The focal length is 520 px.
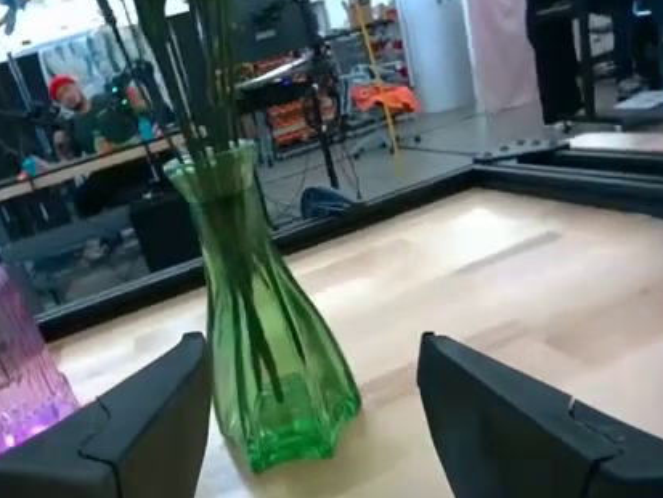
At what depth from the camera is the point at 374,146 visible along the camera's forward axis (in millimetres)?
4906

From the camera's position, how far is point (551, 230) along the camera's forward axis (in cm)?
38.0

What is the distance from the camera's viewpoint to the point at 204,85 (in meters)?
0.179

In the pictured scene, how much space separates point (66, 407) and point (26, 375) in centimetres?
3.2

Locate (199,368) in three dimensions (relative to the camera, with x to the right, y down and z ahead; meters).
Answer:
(-0.023, 0.021, 0.087)

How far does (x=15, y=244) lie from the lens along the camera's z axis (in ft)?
8.403

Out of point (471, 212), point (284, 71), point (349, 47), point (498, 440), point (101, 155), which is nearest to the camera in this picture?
point (498, 440)

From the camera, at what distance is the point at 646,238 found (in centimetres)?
33.7

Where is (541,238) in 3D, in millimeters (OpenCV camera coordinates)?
(141, -7, 373)

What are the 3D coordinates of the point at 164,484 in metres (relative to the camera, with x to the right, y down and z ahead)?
(-0.024, 0.033, 0.071)

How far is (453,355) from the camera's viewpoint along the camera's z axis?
95 millimetres

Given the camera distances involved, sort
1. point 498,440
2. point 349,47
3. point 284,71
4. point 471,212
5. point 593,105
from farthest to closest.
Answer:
point 349,47
point 593,105
point 284,71
point 471,212
point 498,440

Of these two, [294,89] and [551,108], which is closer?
[294,89]

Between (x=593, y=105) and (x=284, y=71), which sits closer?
(x=284, y=71)

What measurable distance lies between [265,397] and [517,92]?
5682 millimetres

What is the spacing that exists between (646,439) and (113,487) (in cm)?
6.4

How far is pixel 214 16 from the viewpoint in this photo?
174 millimetres

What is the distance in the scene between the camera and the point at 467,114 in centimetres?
549.2

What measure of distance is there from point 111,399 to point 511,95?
5782mm

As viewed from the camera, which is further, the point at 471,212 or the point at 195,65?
the point at 471,212

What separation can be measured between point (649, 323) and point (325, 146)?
319.9cm

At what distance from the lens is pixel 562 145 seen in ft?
1.646

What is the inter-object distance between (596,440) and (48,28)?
4447 mm
